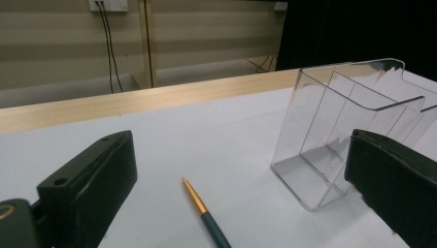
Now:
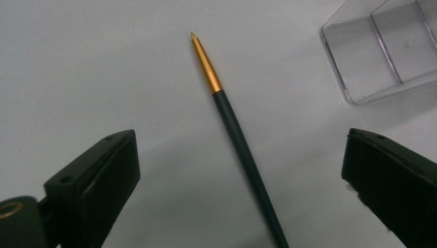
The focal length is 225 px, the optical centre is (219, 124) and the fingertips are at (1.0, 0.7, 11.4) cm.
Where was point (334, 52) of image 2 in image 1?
[284, 178]
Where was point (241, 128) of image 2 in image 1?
[228, 241]
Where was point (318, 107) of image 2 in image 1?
[286, 217]
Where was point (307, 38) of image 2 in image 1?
[263, 172]
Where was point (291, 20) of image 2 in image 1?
[249, 163]
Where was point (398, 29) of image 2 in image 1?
[321, 159]
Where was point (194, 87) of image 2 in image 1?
[186, 213]
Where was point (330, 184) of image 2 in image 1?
out of view
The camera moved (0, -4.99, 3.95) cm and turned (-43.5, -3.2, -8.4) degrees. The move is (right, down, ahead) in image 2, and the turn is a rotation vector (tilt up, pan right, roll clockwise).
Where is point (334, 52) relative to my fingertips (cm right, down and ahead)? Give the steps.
Match in image 1: (284, 178)
Lens distortion: small
Corrected for the turn = (284, 178) rotated by (43.5, 3.2, 8.4) degrees = (310, 6)
Shift in y = 6 − 52 = -46 px
Pixels from centre = 6 − 124 = -118 px
Depth = (focal length × move down − pixels from centre × move ahead) / shift = (225 × (-4.99) − (-118) × 3.95) / (-46) = (-1122.75 − (-466.1)) / (-46) = -656.65 / (-46) = 14.3 cm
Right of the camera ≈ 7.5 cm
Down from the camera ≈ -4.6 cm
From the fingertips = (right, down, depth) − fingertips = (7.5, -4.6, 14.3) − (1.0, 0.7, 11.4) = (6.5, -5.3, 2.9) cm
Between the fingers? no
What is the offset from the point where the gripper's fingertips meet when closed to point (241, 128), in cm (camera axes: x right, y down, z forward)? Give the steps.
Match in image 1: (228, 241)
Lens distortion: small
Corrected for the turn = (228, 241) rotated by (43.5, 3.2, 8.4) degrees = (237, 61)
Shift in y = 61 − 128 = -67 px
Pixels from centre = 61 − 124 = -63 px
Depth = (focal length × move down − pixels from centre × move ahead) / shift = (225 × (-4.99) − (-63) × 3.95) / (-67) = (-1122.75 − (-248.85)) / (-67) = -873.9 / (-67) = 13.0 cm
Right of the camera = (x − centre x) × depth / focal length = (241 − 219) × 13.0 / 225 = 1.3 cm
Down from the camera = (y − centre y) × depth / focal length = (128 − 124) × 13.0 / 225 = 0.2 cm
From the fingertips = (right, down, depth) − fingertips = (1.3, 0.2, 13.0) − (1.0, 0.7, 11.4) = (0.3, -0.5, 1.6) cm
Between the fingers? no
